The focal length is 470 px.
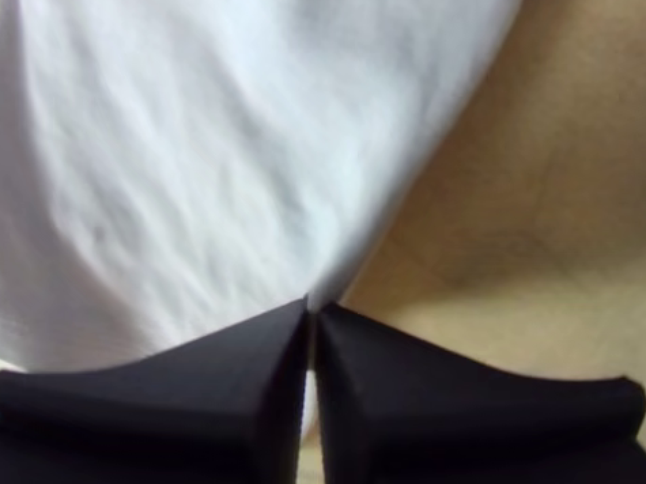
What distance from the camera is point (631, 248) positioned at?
0.09m

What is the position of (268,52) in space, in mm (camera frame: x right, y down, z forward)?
(-11, -38, 88)

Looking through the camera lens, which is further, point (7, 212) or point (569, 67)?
point (7, 212)

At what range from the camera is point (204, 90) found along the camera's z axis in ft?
0.32

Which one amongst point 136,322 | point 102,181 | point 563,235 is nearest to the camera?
point 563,235

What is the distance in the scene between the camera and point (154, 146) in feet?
0.35

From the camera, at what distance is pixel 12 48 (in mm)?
103

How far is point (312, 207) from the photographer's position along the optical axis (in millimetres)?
102

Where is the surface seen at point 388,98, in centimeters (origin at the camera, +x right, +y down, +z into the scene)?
(1.3, -2.7, 8.6)

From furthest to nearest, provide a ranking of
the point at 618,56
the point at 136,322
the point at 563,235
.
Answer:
the point at 136,322, the point at 563,235, the point at 618,56

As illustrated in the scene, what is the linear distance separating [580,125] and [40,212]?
0.15m

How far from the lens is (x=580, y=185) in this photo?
89 millimetres

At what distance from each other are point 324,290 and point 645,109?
83 millimetres

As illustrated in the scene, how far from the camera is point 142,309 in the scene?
0.14 m

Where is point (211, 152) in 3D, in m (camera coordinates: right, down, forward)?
(-0.025, -0.020, 0.103)

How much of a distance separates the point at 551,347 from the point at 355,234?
61mm

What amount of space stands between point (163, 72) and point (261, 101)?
0.083ft

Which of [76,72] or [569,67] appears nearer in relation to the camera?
[569,67]

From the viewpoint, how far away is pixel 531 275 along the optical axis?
0.335 ft

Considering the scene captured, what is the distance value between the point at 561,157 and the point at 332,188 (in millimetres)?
49

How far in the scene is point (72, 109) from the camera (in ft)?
0.36

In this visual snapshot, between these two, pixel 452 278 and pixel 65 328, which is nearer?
pixel 452 278

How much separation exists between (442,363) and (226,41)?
0.07 meters
